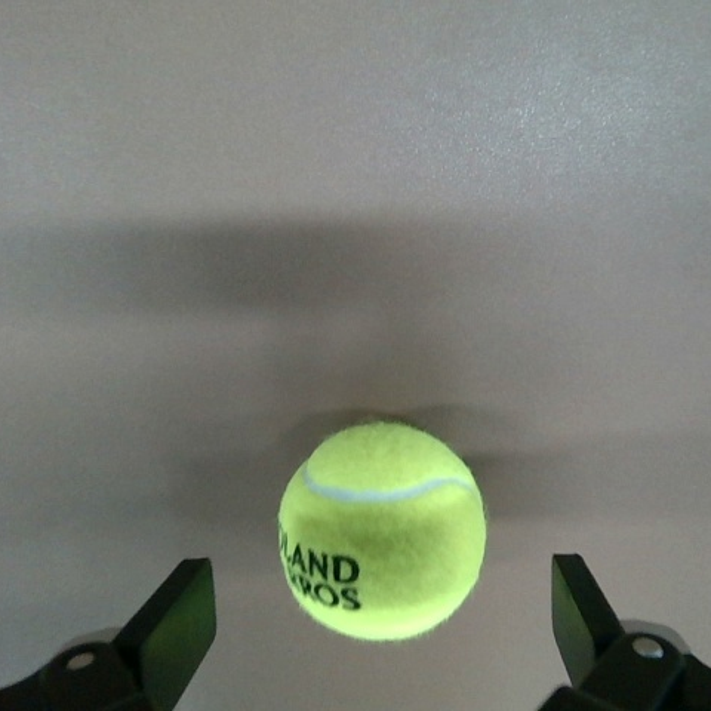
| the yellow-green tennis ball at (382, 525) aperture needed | 64 millimetres |
